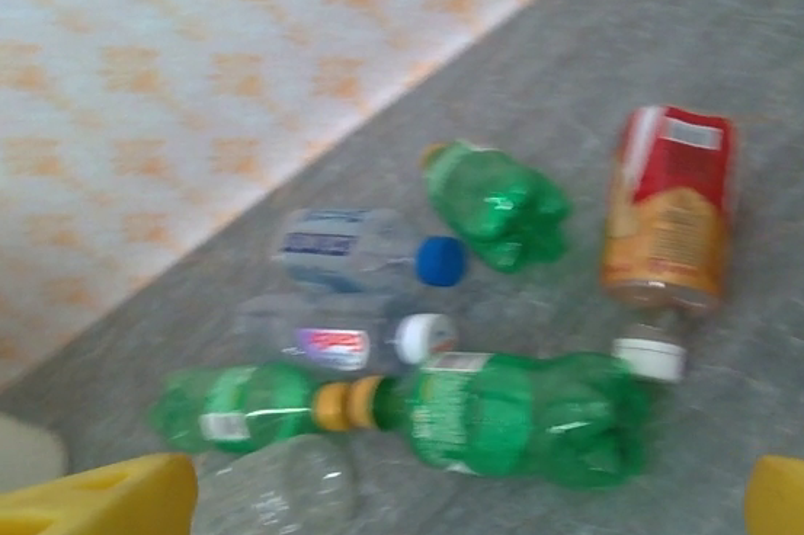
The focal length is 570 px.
To slide the slimmer green bottle near (233,406) away from the large green bottle near (524,420), which way should I push it, right or left, from the camera's view?
Answer: left
In this photo, which edge of the slimmer green bottle near (233,406) faces toward the orange bottle near (669,217): right or left?
Answer: right
Trimming a strip off just one side edge, which side, left or right, would you crop to cut out the large green bottle near (524,420) but keep the orange bottle near (669,217)?
Answer: left
